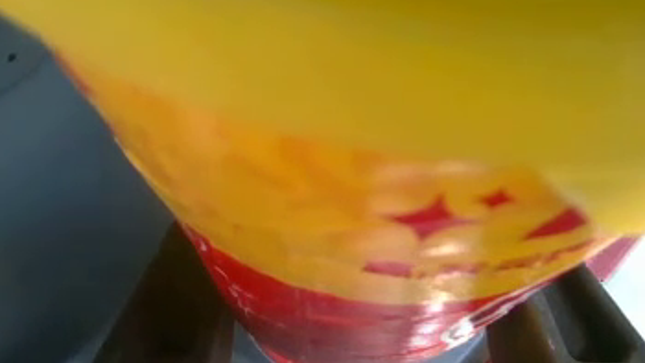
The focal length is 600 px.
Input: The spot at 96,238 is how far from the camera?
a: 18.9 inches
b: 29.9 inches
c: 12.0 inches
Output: c
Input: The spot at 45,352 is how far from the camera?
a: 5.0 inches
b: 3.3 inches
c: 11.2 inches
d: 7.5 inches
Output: c
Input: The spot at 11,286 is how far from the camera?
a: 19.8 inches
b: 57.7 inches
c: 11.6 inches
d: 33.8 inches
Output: c
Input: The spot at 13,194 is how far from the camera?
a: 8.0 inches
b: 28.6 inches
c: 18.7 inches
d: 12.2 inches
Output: d
